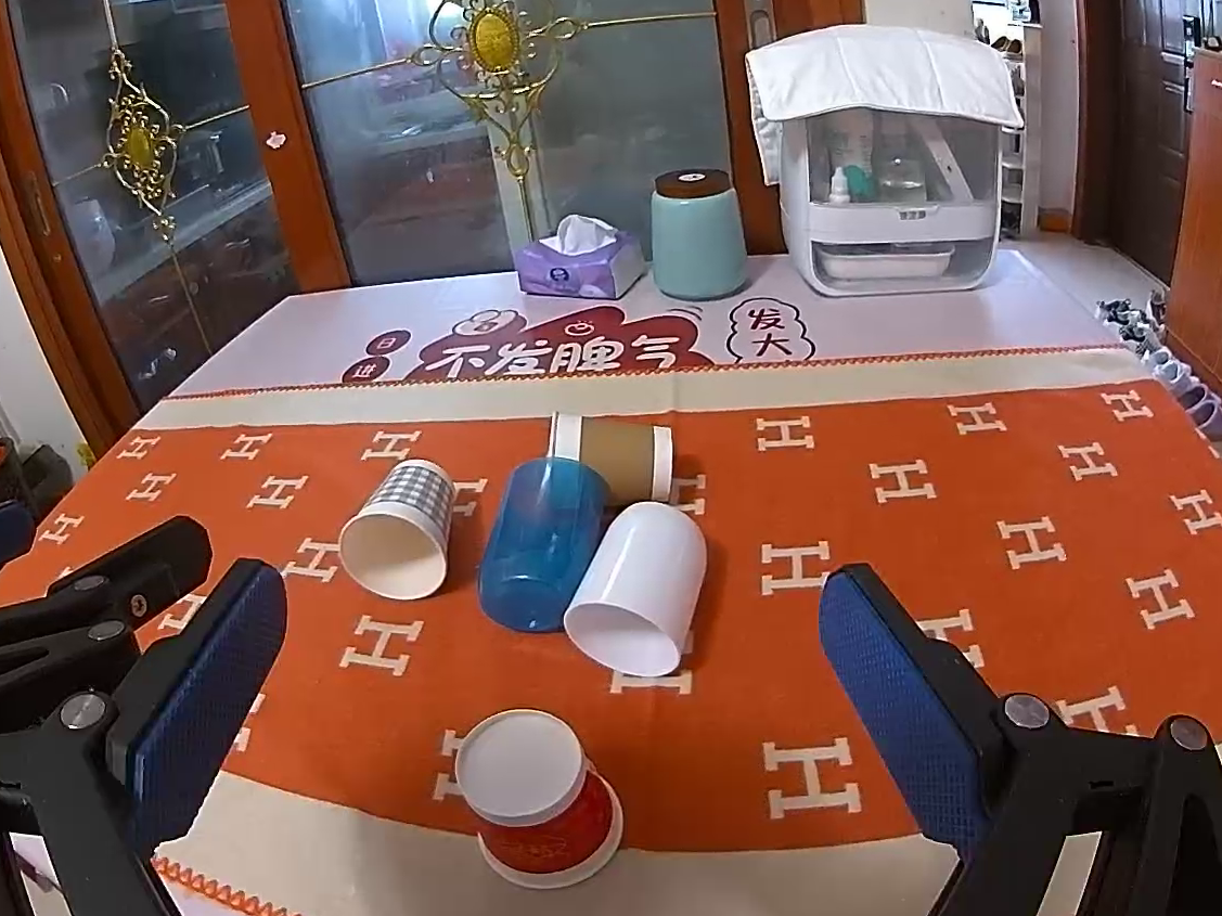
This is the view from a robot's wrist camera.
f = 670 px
Which of the teal canister or the white cup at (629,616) would a ball rolled straight from the camera at constant speed hit first, if aimed at each in turn?
[A] the teal canister [B] the white cup
[B] the white cup
First claim: the teal canister is not nearer the camera than the white cup. Second claim: the white cup is not nearer the camera than the teal canister. Which is accurate, the first claim or the second claim?
[A] the second claim [B] the first claim
[B] the first claim
If you swept your eyes down from the top edge of the picture, which of the white cup or the teal canister would you come to first?
[A] the white cup [B] the teal canister
[B] the teal canister
Reading the picture upward from its lower edge, which comes last, the teal canister or the white cup?
[A] the white cup [B] the teal canister
[B] the teal canister
